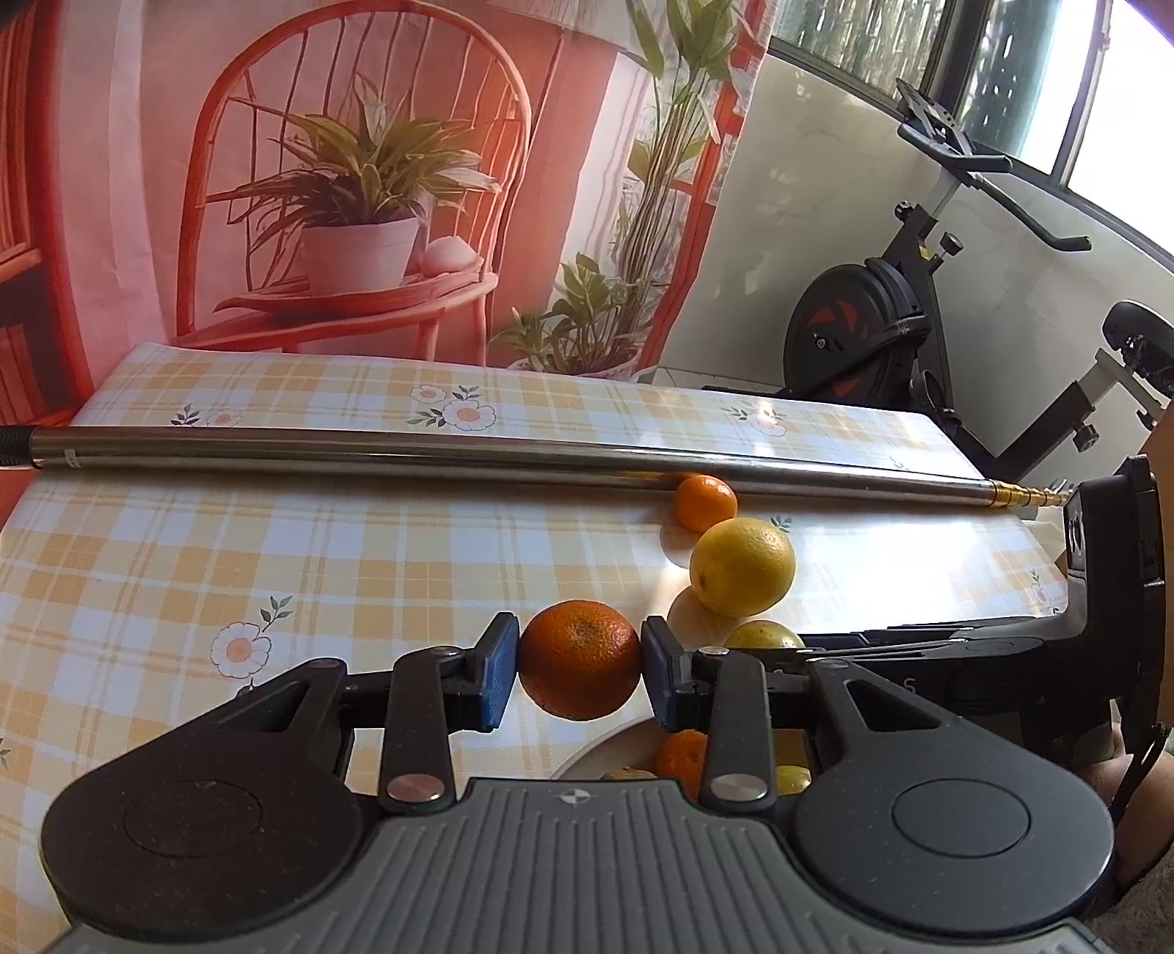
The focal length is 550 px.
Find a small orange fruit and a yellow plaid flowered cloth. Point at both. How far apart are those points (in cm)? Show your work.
Small orange fruit: pixel (577, 650), depth: about 12.9 cm
Yellow plaid flowered cloth: pixel (148, 594), depth: about 21.8 cm
Gap across the image: about 22.2 cm
Depth gap = 21.8 - 12.9 = 8.9 cm
Distance = sqrt(gap across the image^2 + depth gap^2) = sqrt(22.2^2 + 8.9^2) = 23.9 cm
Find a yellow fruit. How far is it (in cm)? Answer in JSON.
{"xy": [743, 561], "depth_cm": 27.3}
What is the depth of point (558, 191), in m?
0.674
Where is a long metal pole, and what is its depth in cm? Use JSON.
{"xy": [140, 448], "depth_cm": 26.3}
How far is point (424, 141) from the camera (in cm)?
48.3
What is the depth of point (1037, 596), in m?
0.383
